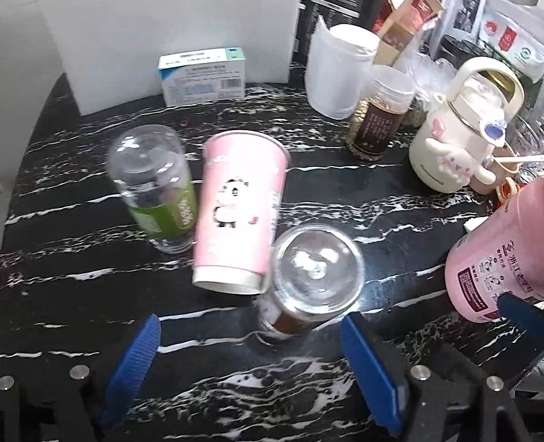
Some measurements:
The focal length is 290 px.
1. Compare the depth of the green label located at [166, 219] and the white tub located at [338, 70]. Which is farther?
white tub
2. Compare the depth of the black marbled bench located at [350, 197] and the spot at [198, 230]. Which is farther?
black marbled bench located at [350, 197]
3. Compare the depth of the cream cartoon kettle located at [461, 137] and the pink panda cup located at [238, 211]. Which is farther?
cream cartoon kettle
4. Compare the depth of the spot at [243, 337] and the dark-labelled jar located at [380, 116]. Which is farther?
dark-labelled jar located at [380, 116]
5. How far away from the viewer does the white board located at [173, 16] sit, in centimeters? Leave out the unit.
29.4
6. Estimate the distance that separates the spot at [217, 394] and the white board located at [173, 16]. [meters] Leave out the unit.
0.447
